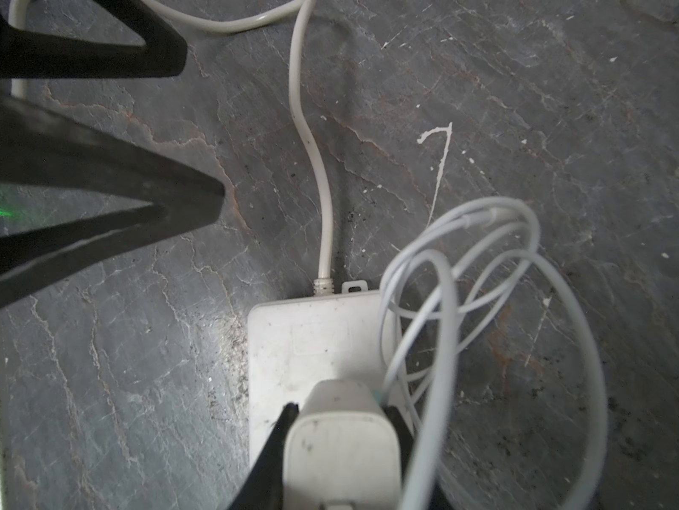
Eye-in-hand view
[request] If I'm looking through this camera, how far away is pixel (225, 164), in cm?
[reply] 20.3 cm
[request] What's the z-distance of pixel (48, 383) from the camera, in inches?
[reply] 7.4 in
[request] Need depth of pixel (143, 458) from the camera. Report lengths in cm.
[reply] 17.0 cm
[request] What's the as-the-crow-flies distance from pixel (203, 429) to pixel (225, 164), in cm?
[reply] 16.0 cm
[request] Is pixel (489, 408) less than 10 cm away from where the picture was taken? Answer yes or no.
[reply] No
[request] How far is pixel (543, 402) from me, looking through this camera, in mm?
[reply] 149 mm
